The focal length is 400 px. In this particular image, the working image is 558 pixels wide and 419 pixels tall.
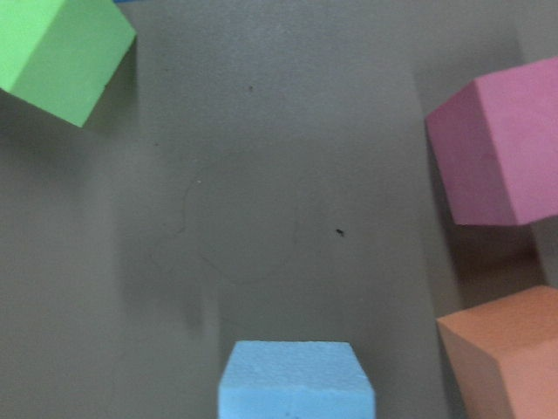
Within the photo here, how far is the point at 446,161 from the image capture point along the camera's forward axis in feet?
0.67

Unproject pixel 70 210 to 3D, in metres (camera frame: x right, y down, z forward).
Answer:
(-0.112, 0.001, 0.216)

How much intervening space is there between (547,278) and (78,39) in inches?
10.20

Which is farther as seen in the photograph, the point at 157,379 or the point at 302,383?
the point at 157,379

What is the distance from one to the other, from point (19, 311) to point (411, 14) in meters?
0.26

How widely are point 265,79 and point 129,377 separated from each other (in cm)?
17.5

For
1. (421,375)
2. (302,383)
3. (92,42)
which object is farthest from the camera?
(421,375)

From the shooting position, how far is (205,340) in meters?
0.21

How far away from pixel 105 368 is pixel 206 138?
13.4 cm

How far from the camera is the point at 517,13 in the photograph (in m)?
0.22

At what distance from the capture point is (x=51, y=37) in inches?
6.37

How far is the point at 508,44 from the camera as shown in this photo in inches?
8.55

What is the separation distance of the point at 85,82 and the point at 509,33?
0.734ft

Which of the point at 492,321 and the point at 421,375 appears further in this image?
the point at 421,375

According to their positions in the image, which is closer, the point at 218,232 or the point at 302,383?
the point at 302,383

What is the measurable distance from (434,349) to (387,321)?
29 mm

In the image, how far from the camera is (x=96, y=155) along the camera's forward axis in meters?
0.22

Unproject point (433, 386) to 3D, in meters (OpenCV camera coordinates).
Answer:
(0.081, 0.094, 0.212)

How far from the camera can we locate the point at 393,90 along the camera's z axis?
0.22 meters

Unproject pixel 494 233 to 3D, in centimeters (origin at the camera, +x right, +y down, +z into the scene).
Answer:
(11.5, 1.3, 21.3)

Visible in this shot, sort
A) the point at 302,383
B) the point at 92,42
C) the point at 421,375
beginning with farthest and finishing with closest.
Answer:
1. the point at 421,375
2. the point at 92,42
3. the point at 302,383

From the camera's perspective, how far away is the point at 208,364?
0.21m

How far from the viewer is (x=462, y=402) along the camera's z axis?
21.1 cm
